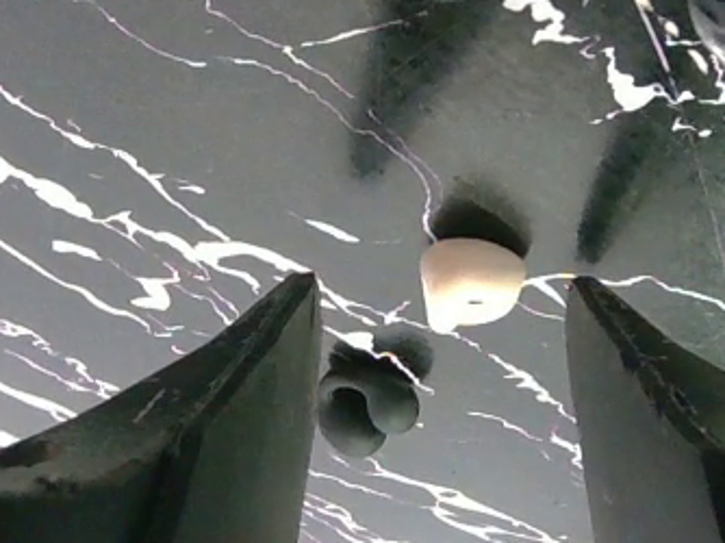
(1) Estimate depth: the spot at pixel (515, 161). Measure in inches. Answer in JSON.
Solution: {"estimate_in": 5.2}
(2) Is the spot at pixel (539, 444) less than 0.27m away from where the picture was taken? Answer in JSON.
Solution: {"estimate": true}
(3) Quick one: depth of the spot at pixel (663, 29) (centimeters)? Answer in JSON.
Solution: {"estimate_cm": 10.4}
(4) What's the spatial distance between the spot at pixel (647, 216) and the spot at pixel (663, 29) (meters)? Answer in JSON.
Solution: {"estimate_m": 0.038}
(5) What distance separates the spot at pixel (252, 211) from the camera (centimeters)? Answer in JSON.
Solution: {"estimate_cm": 16.6}
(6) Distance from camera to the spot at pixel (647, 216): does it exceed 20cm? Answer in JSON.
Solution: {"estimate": false}
